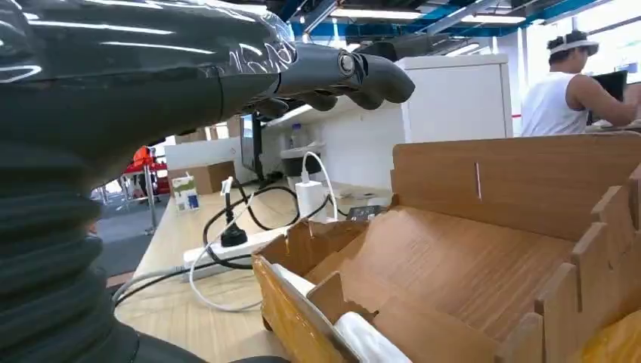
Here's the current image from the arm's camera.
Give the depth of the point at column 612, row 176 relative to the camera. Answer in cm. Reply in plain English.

Looks like 16.4 cm.

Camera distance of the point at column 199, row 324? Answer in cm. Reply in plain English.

Somewhere near 31.5 cm.

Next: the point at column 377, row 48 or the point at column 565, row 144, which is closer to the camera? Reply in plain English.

That's the point at column 565, row 144.

